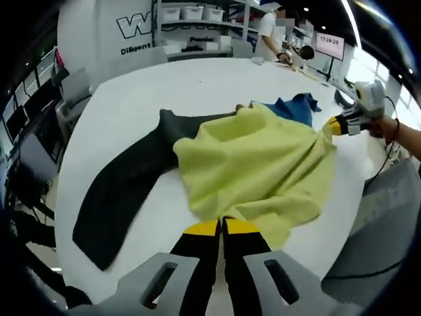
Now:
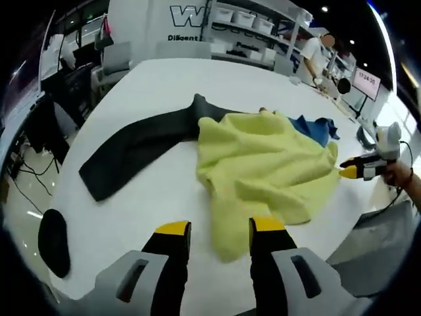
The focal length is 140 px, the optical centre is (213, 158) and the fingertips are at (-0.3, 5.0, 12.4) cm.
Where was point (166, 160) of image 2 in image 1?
[153, 203]
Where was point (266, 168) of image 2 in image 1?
[261, 175]
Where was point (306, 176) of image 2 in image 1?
[305, 168]
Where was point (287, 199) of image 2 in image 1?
[294, 202]
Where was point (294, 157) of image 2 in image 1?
[286, 149]
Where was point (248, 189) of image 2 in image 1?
[251, 207]
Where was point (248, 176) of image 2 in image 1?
[246, 192]
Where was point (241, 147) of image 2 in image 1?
[228, 160]
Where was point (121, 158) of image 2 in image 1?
[108, 213]
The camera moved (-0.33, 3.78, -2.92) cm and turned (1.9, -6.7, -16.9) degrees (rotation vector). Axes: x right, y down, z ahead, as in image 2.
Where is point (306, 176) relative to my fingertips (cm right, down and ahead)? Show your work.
In image 1: (305, 168)
Lens distortion: too large to triangulate
Estimated depth ≈ 21.4 cm
Right of the camera ≈ 17.1 cm
Down from the camera ≈ 3.3 cm
Offset = (right, down, depth) - fingertips = (17.1, 3.3, 21.4) - (-0.3, 5.0, 12.4) = (17.4, -1.7, 9.0) cm
Would closing now pinch that exact spot? no
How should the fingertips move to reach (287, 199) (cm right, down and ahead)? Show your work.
In image 1: (294, 202)
Lens distortion: too large to triangulate
Estimated depth ≈ 17.5 cm
Right of the camera ≈ 10.6 cm
Down from the camera ≈ 6.0 cm
Offset = (right, down, depth) - fingertips = (10.6, 6.0, 17.5) - (-0.3, 5.0, 12.4) = (10.9, 1.0, 5.1) cm
Would closing now pinch that exact spot? no
